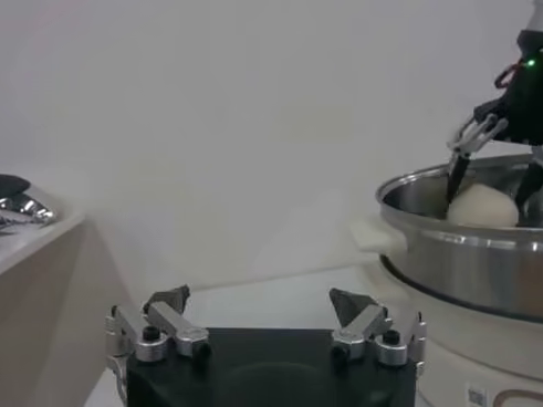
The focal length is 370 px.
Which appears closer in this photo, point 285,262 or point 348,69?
point 348,69

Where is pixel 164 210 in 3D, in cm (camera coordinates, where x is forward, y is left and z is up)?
(70.2, 21.1, -1.4)

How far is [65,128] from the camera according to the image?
0.657 metres

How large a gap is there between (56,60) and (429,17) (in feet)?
2.192

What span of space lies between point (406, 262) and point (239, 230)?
16.24 inches

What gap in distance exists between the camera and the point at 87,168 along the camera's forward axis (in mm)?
675

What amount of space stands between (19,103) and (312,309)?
0.650 meters

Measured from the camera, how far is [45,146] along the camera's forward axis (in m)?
0.662

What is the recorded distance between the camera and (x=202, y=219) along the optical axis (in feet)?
2.330

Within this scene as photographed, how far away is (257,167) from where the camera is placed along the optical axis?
0.692 m

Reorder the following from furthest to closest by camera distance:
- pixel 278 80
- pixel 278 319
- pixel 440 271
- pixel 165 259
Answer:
pixel 165 259, pixel 278 80, pixel 278 319, pixel 440 271

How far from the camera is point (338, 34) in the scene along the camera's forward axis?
25.61 inches

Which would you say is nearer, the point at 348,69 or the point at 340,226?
the point at 348,69

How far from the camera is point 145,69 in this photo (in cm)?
64.2

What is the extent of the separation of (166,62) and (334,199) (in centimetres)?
40.2

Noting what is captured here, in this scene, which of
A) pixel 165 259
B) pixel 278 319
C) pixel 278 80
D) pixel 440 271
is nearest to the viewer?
pixel 440 271

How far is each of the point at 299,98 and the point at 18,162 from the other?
54.9 cm

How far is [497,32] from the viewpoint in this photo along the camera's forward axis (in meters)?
0.663

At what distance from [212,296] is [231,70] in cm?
42.7

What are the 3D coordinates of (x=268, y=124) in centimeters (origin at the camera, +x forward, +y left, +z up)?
(67.6, 0.8, 14.6)

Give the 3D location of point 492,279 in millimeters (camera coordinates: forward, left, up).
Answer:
(287, -168, -58)

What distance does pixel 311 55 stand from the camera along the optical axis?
655 mm
